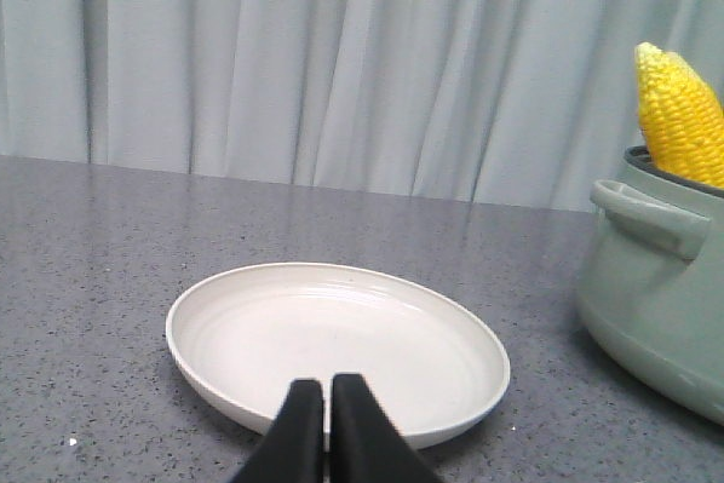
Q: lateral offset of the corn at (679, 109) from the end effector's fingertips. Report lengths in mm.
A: Seen from the wrist camera, the corn at (679, 109) is offset from the fingertips by 213 mm right.
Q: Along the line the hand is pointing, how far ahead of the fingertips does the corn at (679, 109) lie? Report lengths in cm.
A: The forward distance from the fingertips along the gripper's axis to the corn at (679, 109) is 26 cm.
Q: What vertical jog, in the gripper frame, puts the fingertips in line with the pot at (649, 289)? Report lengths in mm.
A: The gripper's vertical error to the pot at (649, 289), expressed in its own frame, is 72 mm down.
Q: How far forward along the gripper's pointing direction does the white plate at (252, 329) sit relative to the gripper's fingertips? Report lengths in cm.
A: For the fingertips to be even with the white plate at (252, 329), the arm must advance 24 cm.
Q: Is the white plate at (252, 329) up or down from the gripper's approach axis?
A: For pointing at the white plate at (252, 329), the required vertical shift in the end effector's frame is down.
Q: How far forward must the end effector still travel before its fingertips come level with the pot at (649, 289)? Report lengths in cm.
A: Projected onto the approach axis, the distance from the fingertips to the pot at (649, 289) comes to 22 cm.
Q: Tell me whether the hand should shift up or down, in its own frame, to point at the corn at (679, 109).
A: For pointing at the corn at (679, 109), the required vertical shift in the gripper frame is up.
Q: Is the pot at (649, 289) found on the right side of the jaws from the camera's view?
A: yes
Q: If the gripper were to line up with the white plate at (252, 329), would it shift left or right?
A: With respect to the fingers, the white plate at (252, 329) is located on the left.
